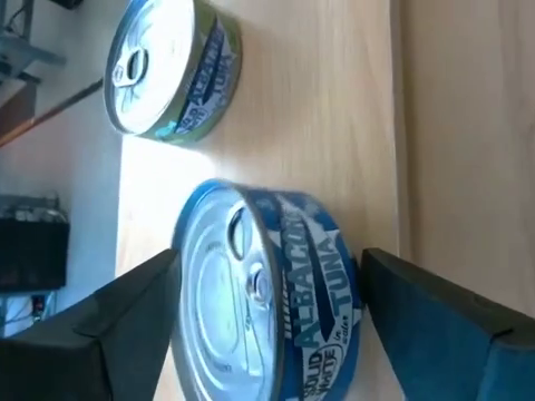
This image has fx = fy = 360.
Are the jaws nearer the green-labelled tin at 176,67 or the blue-labelled tuna tin at 274,301?
blue-labelled tuna tin
